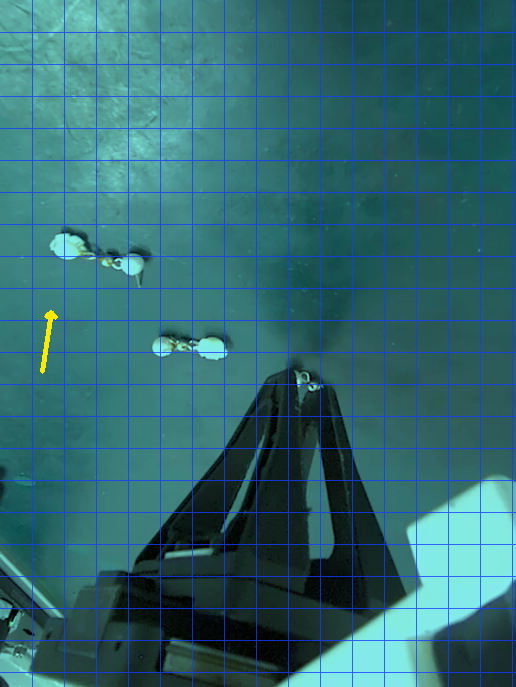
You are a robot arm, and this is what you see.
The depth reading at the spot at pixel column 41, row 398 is 29 cm.
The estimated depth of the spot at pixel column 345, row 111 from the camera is 15 cm.
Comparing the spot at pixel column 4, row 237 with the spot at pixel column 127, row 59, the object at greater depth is the spot at pixel column 4, row 237.
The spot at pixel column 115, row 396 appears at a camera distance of 28 cm.
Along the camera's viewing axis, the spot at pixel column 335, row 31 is 13 cm out.
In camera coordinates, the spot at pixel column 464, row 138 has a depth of 15 cm.
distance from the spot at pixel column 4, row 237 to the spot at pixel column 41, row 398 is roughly 10 cm
